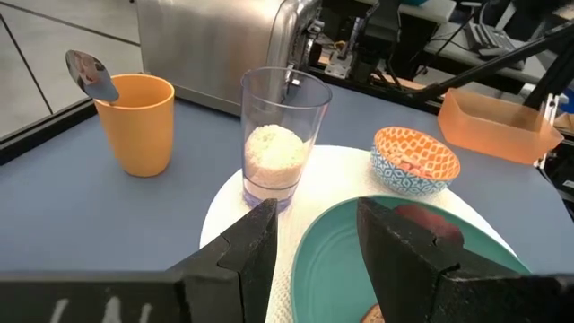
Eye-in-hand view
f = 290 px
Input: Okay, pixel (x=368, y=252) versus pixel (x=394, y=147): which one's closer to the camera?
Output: pixel (x=368, y=252)
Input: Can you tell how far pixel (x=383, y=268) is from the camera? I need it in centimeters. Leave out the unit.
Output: 8.2
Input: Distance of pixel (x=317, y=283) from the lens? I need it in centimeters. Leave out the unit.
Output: 26.9
